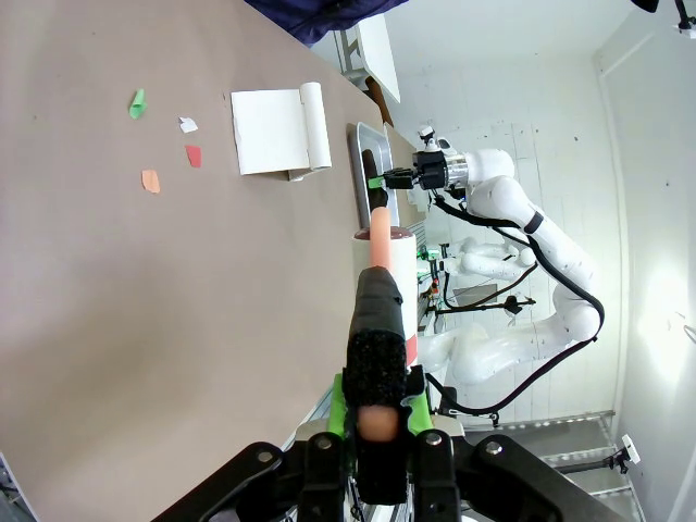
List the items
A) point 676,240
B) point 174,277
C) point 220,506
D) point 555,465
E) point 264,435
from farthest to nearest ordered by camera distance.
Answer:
point 555,465 > point 676,240 > point 264,435 > point 174,277 > point 220,506

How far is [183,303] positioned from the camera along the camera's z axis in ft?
1.106

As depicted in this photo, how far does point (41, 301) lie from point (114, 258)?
74 millimetres

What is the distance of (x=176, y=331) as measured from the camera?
325 mm

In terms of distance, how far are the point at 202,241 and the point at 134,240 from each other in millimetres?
90

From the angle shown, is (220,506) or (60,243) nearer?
(220,506)

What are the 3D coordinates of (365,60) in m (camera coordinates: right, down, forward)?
(0.056, -0.657, 1.141)

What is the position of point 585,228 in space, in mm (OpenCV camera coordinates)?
(2345, -375, 3418)

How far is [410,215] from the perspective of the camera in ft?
8.417

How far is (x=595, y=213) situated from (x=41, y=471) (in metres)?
4.182

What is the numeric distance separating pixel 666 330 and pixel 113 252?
11.877 feet

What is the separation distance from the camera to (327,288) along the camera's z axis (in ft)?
2.180

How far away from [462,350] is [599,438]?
3759mm

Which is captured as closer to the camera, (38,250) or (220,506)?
(220,506)

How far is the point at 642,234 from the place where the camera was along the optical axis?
9.433 feet

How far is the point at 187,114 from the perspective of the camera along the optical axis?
0.356 metres

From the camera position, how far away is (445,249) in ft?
10.400

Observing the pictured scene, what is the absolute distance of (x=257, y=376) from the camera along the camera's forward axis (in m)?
0.438

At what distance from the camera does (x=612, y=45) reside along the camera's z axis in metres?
2.586

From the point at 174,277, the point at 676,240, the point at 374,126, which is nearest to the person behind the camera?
the point at 174,277

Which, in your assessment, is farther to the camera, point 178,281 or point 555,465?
point 555,465

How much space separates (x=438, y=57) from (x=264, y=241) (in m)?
3.710

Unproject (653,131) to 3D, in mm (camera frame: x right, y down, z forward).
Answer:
(2462, -1098, 2382)
